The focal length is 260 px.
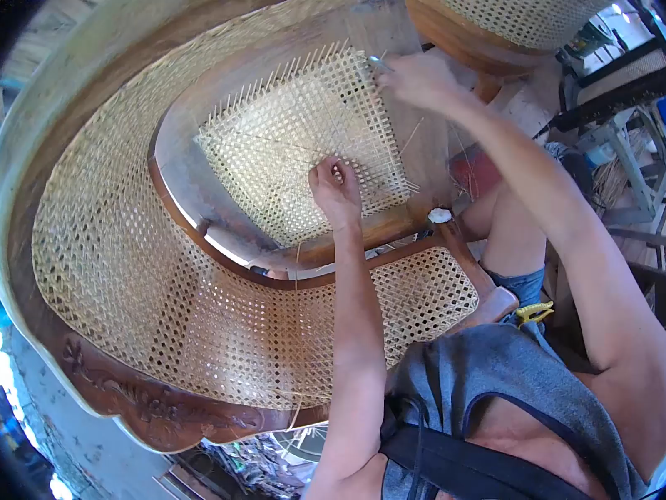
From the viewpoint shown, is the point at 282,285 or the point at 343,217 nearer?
the point at 343,217

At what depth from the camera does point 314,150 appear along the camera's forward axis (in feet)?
1.422

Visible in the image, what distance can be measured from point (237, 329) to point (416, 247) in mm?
414

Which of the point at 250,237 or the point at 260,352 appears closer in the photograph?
the point at 260,352

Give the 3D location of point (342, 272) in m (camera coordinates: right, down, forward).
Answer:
(0.015, 0.037, 0.411)

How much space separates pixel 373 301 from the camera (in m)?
0.392

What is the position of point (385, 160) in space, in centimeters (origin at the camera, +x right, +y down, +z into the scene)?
(10.0, -17.3, 46.4)

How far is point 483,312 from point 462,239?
0.179 metres

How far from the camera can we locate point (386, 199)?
53.4 cm

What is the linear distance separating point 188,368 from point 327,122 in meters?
0.460

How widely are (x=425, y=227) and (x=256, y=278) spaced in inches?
16.57

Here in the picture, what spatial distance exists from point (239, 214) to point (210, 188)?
85 millimetres

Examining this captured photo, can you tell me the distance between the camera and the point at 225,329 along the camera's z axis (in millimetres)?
424

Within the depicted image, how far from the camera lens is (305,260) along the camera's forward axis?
25.17 inches

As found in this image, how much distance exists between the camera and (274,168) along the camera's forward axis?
449mm

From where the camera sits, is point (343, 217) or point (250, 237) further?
point (250, 237)

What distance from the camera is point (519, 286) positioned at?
39.9cm

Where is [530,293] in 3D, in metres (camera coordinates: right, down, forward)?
(0.392, 0.088, 0.394)

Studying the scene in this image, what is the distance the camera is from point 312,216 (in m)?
0.547

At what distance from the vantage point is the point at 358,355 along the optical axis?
1.085 feet

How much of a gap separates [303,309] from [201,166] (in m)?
0.368
